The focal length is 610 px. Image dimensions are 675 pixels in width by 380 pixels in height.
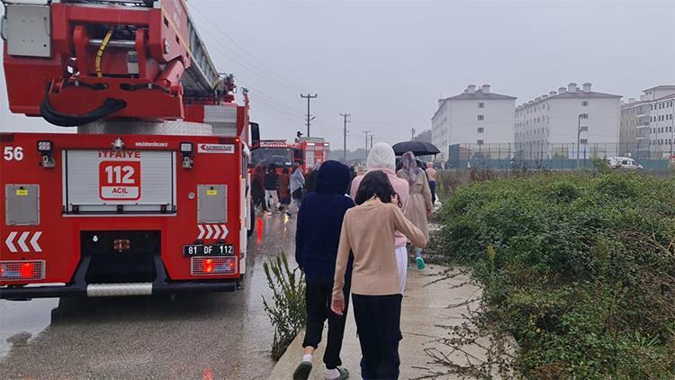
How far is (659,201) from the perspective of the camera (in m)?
9.51

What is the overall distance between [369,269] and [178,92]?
3789 millimetres

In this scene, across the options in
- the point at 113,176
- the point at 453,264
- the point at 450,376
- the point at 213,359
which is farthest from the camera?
the point at 453,264

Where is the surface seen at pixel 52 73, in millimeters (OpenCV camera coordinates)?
(-3111, -1273, 6660)

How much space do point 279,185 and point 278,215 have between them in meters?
2.22

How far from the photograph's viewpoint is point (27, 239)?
6676mm

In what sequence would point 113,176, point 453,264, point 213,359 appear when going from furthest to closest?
point 453,264 → point 113,176 → point 213,359

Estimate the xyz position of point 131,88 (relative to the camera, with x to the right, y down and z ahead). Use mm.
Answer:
(-2301, -1133, 6824)

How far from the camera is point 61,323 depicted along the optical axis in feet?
22.9

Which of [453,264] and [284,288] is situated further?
[453,264]

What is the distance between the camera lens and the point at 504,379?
14.2 ft

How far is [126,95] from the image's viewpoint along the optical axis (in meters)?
6.84

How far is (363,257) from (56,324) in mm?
4428

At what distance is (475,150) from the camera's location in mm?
58750

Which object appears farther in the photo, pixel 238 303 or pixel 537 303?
pixel 238 303

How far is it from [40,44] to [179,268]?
283cm

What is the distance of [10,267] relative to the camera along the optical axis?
21.9ft

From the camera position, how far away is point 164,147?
692cm

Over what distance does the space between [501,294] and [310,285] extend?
7.93ft

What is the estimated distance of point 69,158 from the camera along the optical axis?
6758mm

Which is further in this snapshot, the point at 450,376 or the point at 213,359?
the point at 213,359

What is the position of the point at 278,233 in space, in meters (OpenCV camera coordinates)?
(-1.43, 1.06, 14.82)

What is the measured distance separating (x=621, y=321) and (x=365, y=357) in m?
2.39
